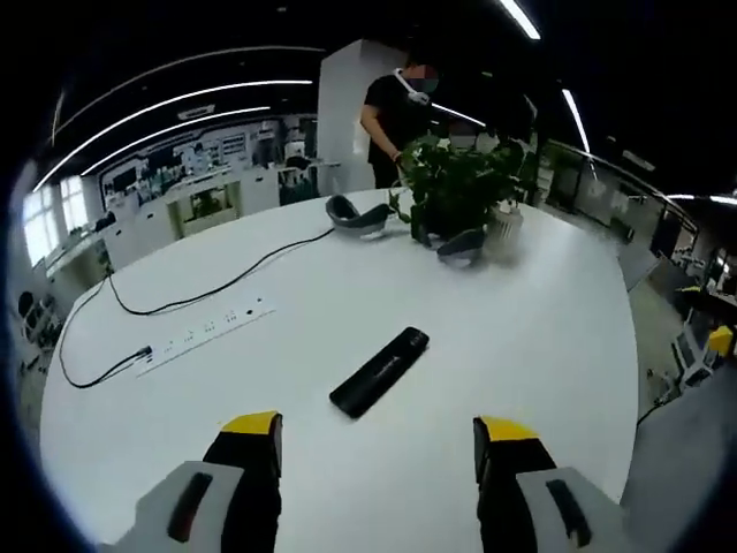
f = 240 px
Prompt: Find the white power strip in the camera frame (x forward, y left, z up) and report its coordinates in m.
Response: (0.364, 0.208, -0.018)

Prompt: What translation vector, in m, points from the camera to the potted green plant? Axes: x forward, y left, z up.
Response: (0.474, -0.165, 0.245)

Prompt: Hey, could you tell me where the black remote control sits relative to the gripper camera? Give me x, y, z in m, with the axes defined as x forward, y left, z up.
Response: (0.254, 0.012, -0.093)

